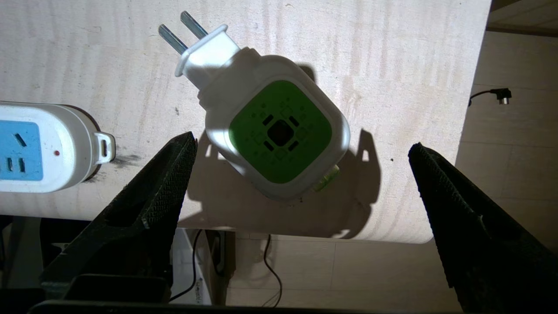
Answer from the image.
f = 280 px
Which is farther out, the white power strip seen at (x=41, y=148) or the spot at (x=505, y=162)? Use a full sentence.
Of the white power strip seen at (x=41, y=148) and the spot at (x=505, y=162), the camera is farther from the spot at (x=505, y=162).
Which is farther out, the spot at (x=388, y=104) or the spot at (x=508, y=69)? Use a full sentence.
Of the spot at (x=388, y=104) and the spot at (x=508, y=69), the camera is farther from the spot at (x=508, y=69).
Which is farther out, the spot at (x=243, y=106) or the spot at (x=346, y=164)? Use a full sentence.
Of the spot at (x=243, y=106) and the spot at (x=346, y=164), the camera is farther from the spot at (x=346, y=164).
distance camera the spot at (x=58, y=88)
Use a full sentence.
The estimated depth of the spot at (x=58, y=88) from the camera is 19.4cm.
